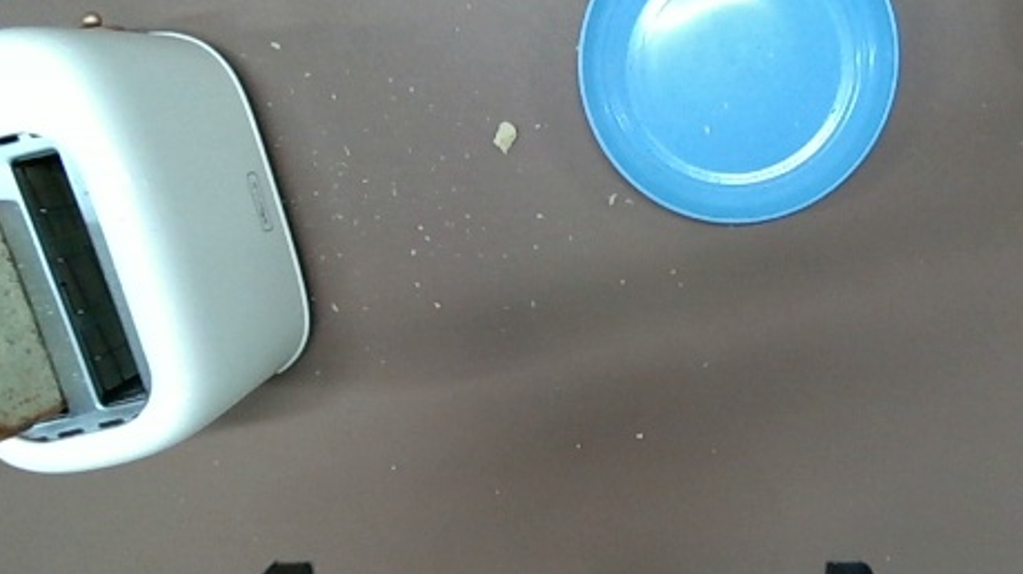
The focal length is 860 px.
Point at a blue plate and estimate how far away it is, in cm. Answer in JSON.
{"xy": [741, 27], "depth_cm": 54.4}
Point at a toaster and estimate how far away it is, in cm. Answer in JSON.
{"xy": [114, 150], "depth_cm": 41.0}
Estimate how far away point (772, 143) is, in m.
0.56
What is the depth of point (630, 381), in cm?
59.9
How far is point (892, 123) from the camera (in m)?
0.56
